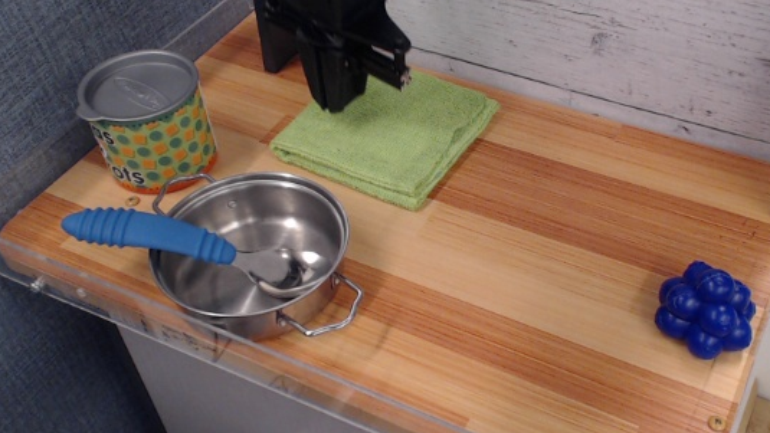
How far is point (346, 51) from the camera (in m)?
0.485
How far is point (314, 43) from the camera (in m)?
0.496
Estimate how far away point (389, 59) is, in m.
0.486
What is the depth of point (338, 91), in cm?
50.9
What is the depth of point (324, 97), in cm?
53.1
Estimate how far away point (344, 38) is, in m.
0.487
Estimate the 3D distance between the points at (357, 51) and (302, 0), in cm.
4.0
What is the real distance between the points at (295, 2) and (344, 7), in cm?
3.6
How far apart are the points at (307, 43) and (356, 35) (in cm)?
3.8
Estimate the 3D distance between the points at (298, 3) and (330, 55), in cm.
3.3
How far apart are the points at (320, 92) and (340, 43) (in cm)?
4.5
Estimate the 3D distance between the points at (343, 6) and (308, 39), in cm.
3.8
